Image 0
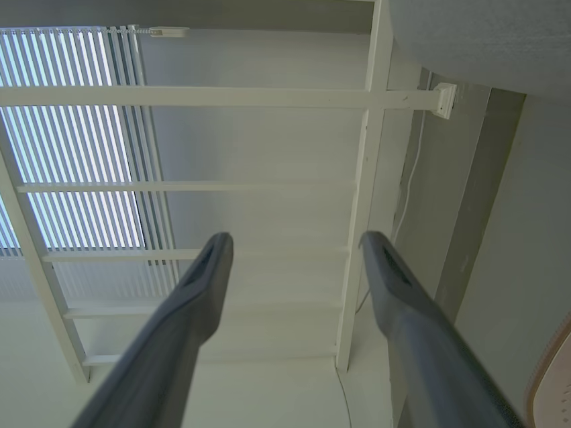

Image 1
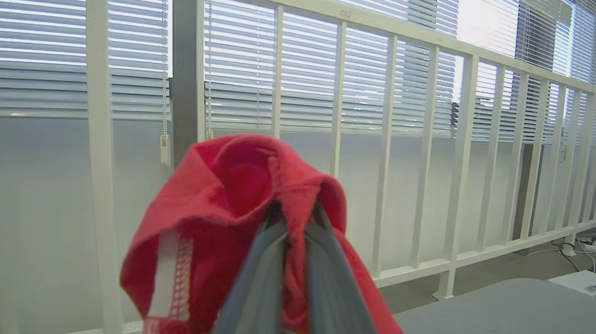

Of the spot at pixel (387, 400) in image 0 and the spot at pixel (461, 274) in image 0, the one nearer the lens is the spot at pixel (461, 274) in image 0.
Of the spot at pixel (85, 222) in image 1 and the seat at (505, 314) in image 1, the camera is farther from the spot at pixel (85, 222) in image 1.
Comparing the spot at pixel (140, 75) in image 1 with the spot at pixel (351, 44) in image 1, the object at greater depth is the spot at pixel (351, 44) in image 1.
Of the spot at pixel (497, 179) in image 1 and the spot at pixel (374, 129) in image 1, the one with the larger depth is the spot at pixel (497, 179) in image 1.
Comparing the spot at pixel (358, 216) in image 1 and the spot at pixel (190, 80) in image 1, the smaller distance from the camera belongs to the spot at pixel (190, 80) in image 1.
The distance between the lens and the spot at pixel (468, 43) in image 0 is 267 millimeters.
